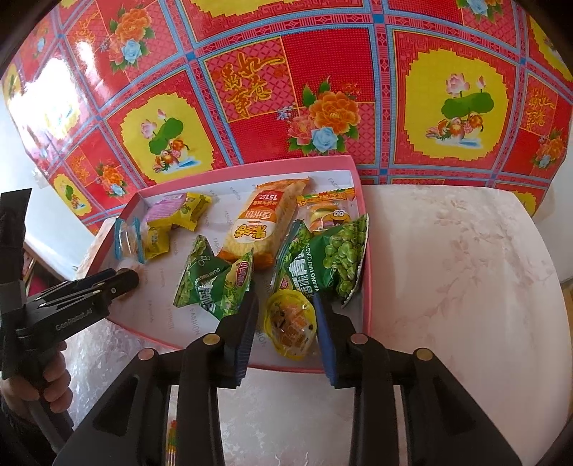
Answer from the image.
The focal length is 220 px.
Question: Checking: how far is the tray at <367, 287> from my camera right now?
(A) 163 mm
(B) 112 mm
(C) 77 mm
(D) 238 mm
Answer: (B)

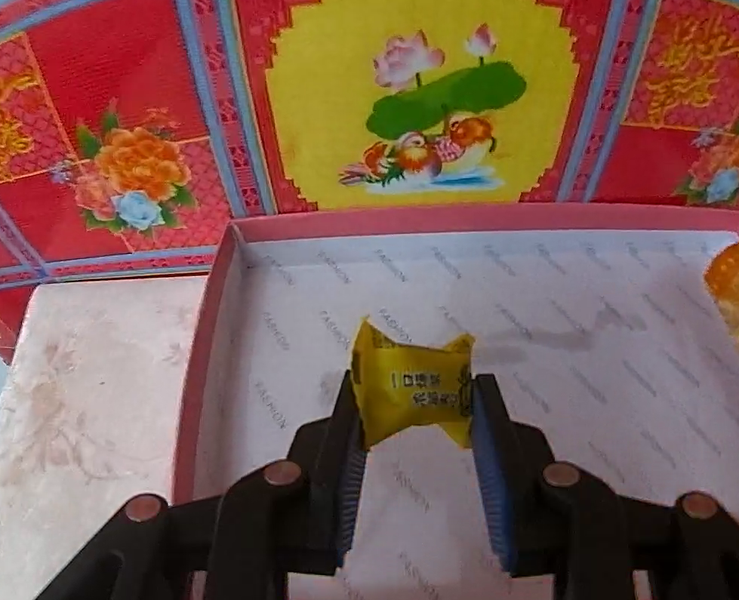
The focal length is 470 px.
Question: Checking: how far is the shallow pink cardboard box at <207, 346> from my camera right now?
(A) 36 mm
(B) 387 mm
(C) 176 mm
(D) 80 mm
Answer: (C)

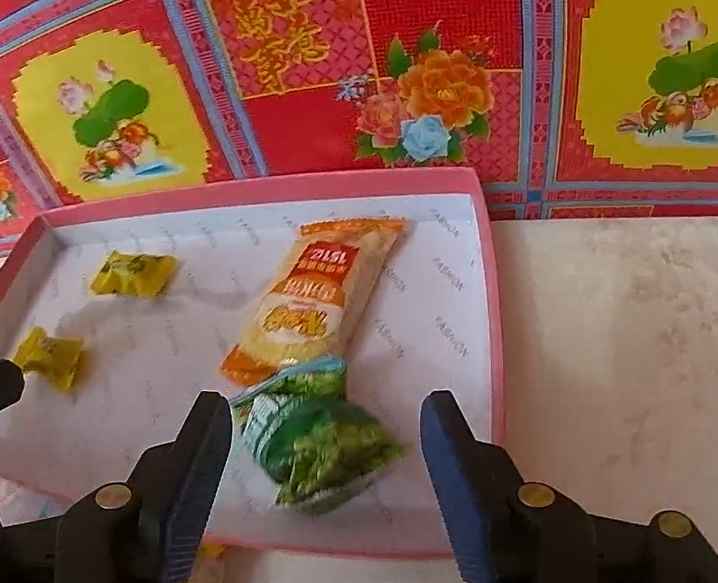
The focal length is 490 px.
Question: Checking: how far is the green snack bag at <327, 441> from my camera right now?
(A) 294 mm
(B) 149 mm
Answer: (B)

